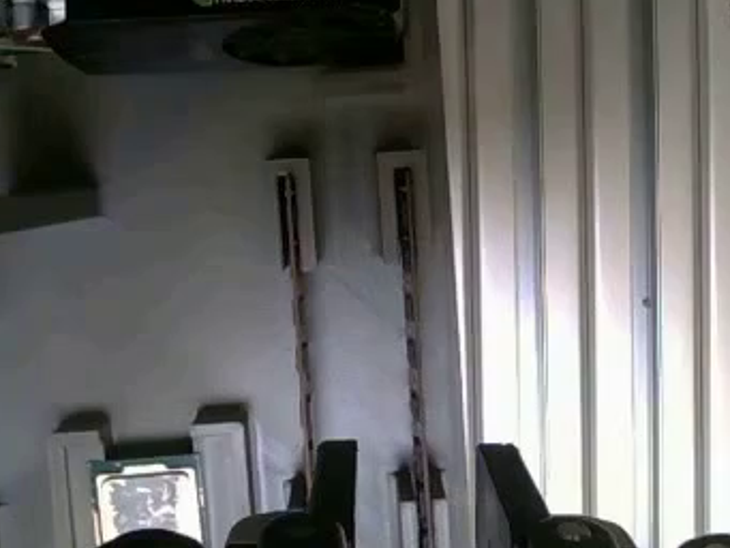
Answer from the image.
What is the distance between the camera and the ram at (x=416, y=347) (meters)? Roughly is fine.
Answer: I'd estimate 0.29 meters.
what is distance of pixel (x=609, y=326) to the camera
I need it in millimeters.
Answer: Close to 294 millimeters.
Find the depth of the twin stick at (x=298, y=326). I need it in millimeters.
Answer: The camera is 276 millimeters from the twin stick at (x=298, y=326).
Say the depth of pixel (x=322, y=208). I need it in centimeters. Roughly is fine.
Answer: Roughly 28 centimeters from the viewpoint.
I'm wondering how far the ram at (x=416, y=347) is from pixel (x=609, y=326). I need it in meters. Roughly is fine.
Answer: It comes to 0.07 meters.
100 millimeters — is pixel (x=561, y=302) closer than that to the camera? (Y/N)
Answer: N
